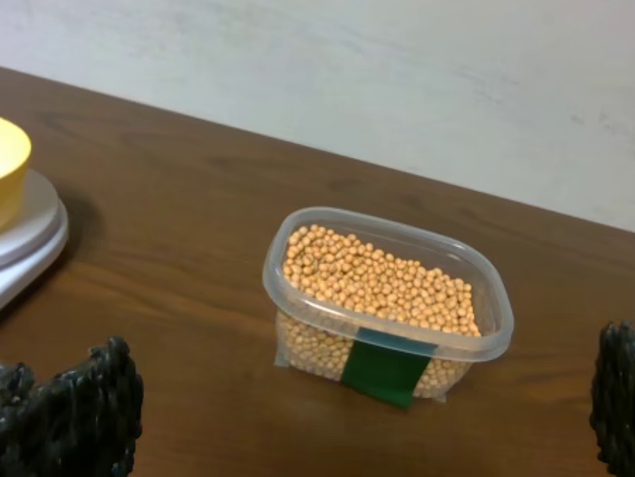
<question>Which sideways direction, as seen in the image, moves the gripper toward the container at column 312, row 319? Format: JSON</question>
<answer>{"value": "left"}</answer>
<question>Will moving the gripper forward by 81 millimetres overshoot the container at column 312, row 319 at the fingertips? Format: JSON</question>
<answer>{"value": false}</answer>
